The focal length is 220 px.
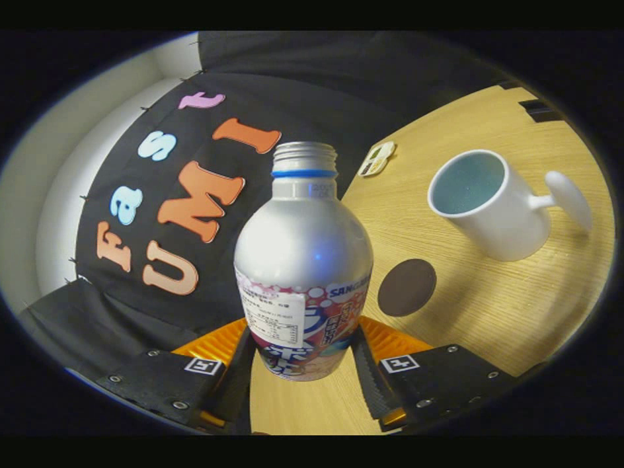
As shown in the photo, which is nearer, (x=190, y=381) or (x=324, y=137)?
(x=190, y=381)

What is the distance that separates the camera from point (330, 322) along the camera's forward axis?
8.9 centimetres

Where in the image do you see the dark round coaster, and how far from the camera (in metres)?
(406,287), 0.211 metres

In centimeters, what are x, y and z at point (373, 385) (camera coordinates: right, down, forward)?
(2.7, 7.1, 6.6)

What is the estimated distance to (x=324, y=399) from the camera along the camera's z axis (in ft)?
0.68

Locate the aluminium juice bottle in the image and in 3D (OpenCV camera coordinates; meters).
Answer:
(303, 260), at (-0.003, 0.011, 0.079)

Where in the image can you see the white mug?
(492, 203)

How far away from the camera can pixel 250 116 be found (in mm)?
667

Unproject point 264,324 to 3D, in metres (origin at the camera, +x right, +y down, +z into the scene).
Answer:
(-0.022, 0.050, 0.093)

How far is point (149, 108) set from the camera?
0.57 meters

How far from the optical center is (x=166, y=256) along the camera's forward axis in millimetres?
680

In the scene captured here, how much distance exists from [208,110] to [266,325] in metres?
0.89

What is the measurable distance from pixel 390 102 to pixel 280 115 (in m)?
0.47

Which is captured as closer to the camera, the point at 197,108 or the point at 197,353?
the point at 197,353

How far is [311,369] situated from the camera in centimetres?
10.6

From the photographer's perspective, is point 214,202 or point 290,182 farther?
point 214,202

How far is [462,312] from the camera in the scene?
0.13m

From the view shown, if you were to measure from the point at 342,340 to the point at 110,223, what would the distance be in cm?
100.3

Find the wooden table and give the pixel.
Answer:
(501,312)

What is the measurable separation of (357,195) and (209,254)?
55.2 centimetres

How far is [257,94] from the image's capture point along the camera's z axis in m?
0.65
